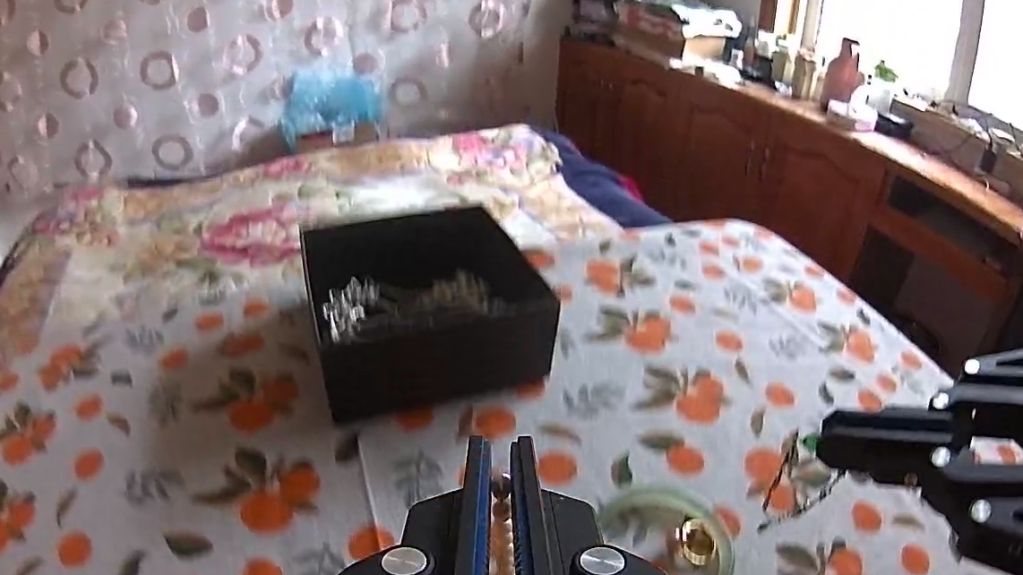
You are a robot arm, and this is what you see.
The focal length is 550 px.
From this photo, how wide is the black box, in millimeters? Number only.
138
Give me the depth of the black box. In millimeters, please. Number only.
284
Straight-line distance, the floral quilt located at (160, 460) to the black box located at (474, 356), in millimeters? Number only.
180
